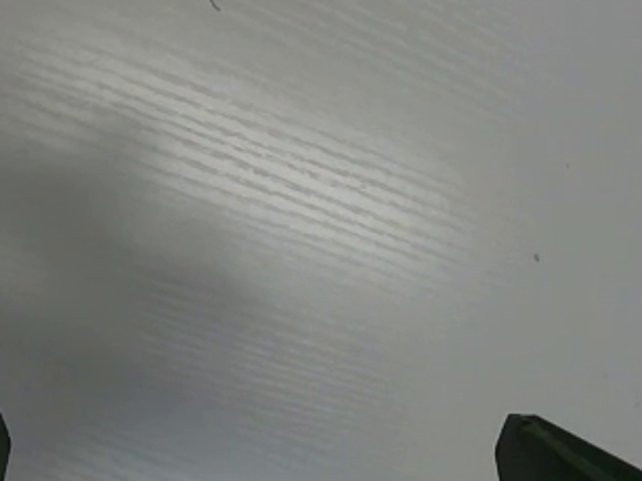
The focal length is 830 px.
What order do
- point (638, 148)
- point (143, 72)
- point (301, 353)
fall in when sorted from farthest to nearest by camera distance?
point (638, 148) → point (301, 353) → point (143, 72)

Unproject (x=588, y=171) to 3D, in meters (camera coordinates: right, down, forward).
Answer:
(0.090, -0.023, 0.290)

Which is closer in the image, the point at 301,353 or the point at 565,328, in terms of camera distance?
the point at 301,353

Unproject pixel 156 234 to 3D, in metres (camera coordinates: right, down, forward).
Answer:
(-0.051, -0.002, 0.256)

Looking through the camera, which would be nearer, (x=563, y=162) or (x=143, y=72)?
(x=143, y=72)

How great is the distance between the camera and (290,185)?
0.265 metres

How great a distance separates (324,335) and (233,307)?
0.104 ft

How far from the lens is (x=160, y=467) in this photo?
26.4 centimetres

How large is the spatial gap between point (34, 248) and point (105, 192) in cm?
2.8

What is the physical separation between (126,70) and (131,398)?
10.2 cm

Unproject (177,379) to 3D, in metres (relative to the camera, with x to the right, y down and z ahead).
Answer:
(-0.047, 0.045, 0.262)

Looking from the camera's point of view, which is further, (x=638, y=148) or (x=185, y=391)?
(x=638, y=148)

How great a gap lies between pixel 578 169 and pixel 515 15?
0.055m

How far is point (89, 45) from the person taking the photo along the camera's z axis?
0.805 feet

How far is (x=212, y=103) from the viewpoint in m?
0.256

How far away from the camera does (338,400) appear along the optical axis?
277mm

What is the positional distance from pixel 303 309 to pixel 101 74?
0.096 m

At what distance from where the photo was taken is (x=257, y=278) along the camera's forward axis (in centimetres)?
26.5

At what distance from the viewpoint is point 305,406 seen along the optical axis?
10.78 inches

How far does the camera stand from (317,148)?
0.266m

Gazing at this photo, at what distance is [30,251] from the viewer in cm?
24.7

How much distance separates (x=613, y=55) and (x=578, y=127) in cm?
2.6

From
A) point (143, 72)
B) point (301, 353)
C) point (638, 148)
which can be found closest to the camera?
point (143, 72)
